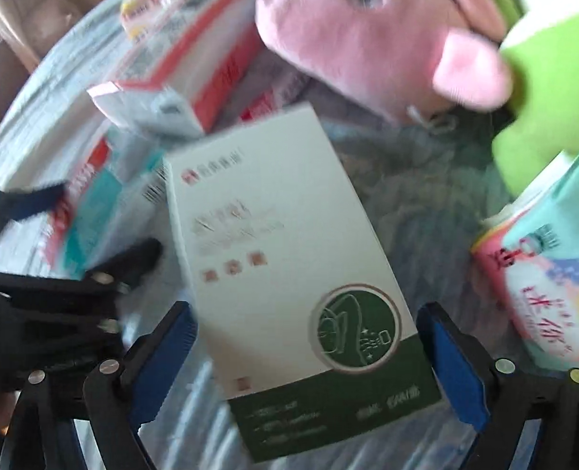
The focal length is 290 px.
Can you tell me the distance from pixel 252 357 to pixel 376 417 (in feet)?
0.147

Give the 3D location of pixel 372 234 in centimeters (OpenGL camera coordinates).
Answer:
(2.8, 0.0, -9.5)

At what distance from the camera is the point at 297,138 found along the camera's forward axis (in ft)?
0.362

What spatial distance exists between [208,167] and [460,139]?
141mm

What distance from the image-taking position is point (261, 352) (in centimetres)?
8.9

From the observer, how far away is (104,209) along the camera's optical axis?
13.9cm

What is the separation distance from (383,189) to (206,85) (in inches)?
4.42

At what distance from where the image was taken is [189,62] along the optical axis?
0.134 meters

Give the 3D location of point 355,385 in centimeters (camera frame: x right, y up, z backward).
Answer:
(2.0, -4.8, -8.2)

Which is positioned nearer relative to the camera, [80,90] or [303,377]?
[303,377]

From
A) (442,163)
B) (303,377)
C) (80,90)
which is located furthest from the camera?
(80,90)

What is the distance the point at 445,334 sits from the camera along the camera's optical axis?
3.08 inches

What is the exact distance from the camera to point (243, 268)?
0.098 meters

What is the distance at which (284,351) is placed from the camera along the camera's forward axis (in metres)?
0.088

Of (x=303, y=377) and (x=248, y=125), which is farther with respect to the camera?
(x=248, y=125)

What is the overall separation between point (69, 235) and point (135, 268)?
0.063 m

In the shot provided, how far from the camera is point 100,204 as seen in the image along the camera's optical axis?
0.458 feet
